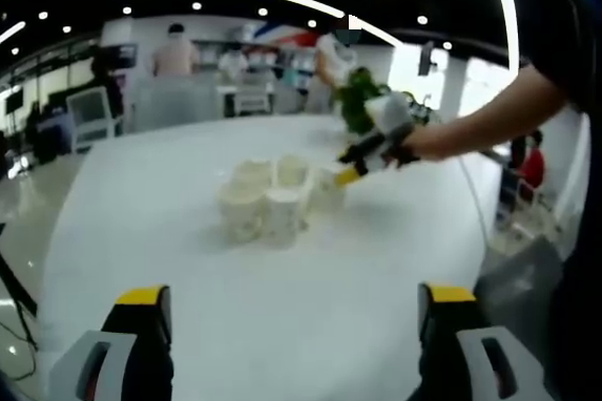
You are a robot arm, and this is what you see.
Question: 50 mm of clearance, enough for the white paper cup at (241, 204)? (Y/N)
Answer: N

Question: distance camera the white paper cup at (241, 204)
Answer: About 12.4 in

